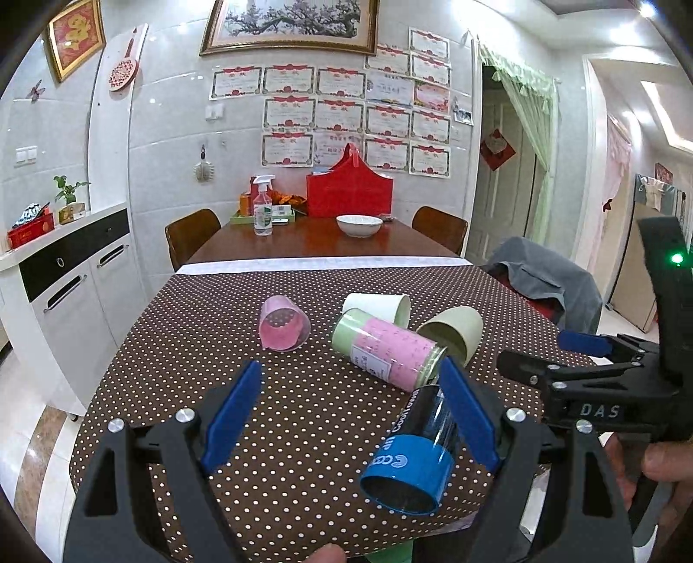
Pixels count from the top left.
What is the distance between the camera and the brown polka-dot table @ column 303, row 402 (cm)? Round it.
approximately 28 cm
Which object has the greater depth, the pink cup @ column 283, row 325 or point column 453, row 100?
point column 453, row 100
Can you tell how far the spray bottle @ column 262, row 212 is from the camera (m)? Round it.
approximately 0.88 m
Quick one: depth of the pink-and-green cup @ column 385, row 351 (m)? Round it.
approximately 0.29 m
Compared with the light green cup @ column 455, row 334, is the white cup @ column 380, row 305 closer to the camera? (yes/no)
no
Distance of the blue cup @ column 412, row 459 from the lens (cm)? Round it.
approximately 16 cm
